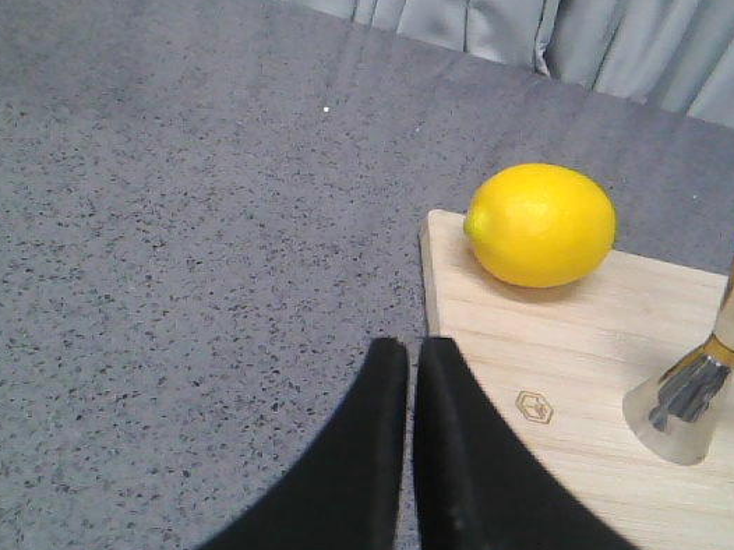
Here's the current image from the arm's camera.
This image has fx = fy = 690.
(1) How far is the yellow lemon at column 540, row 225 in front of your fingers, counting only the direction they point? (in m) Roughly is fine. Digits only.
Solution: 0.21
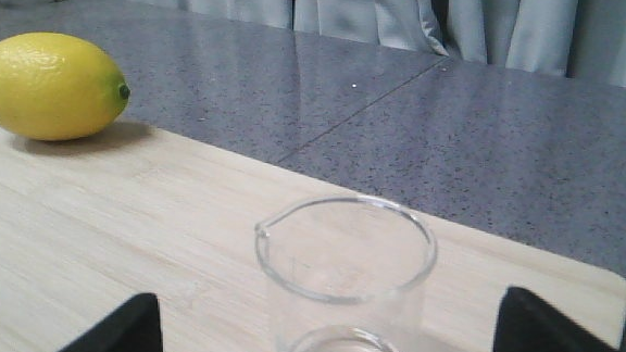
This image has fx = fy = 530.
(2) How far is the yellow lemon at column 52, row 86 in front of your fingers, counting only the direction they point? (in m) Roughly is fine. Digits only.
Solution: 0.20
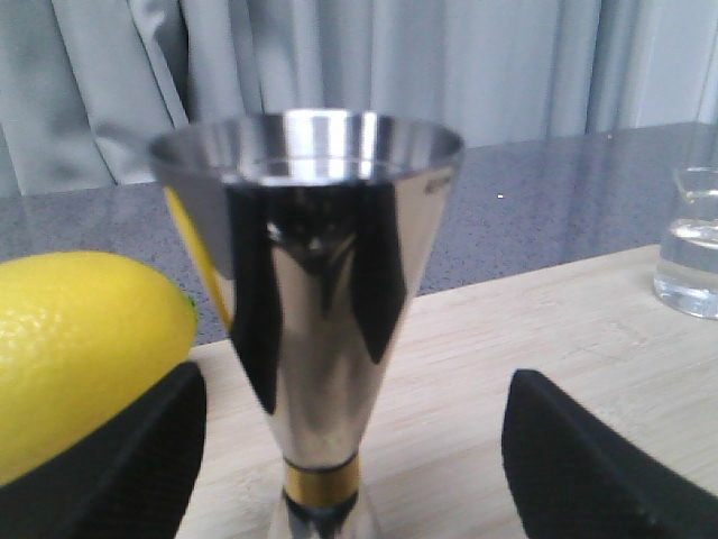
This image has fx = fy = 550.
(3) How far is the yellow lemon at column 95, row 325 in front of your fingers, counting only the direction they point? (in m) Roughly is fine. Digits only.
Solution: 0.04
